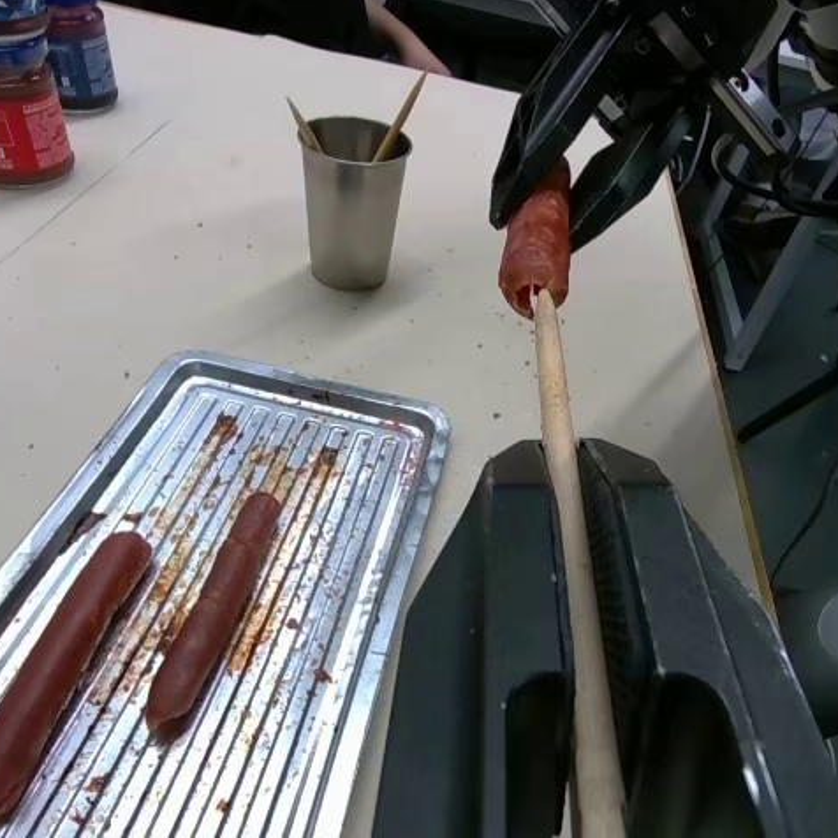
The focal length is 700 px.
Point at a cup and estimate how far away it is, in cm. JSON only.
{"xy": [354, 194], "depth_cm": 39.6}
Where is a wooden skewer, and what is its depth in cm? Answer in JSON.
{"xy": [601, 793], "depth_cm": 6.4}
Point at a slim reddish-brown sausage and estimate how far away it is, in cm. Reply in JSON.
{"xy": [530, 273], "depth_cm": 15.0}
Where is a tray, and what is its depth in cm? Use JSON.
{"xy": [220, 428], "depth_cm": 33.0}
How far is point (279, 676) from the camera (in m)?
0.25
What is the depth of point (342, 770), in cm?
22.9
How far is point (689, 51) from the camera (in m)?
0.21
